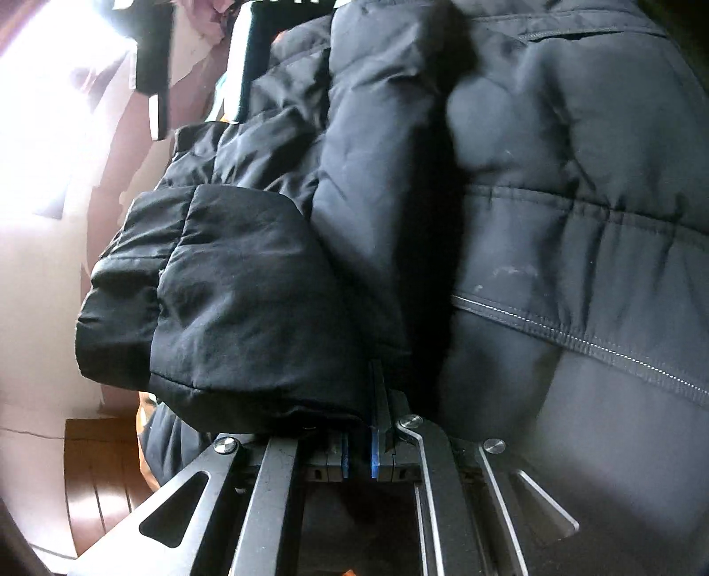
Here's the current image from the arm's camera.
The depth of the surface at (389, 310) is 10.7 cm.
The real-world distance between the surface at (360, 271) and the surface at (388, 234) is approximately 2.0 cm.
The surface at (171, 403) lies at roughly 6.1 cm from the camera.
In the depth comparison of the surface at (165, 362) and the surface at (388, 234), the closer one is the surface at (165, 362).
